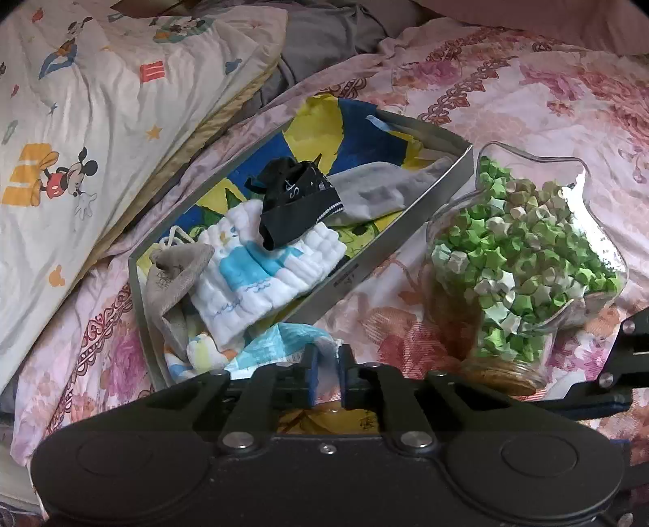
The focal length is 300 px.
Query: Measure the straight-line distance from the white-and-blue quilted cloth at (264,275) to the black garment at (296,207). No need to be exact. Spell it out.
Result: six centimetres
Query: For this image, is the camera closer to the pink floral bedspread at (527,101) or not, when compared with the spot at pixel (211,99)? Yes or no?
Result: yes
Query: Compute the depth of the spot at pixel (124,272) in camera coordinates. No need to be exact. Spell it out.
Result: thirty-nine centimetres
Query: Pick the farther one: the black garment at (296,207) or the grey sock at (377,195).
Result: the grey sock
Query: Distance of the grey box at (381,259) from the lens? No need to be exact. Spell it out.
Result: twenty-three centimetres
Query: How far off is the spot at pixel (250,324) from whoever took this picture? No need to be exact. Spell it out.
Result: twenty-one centimetres
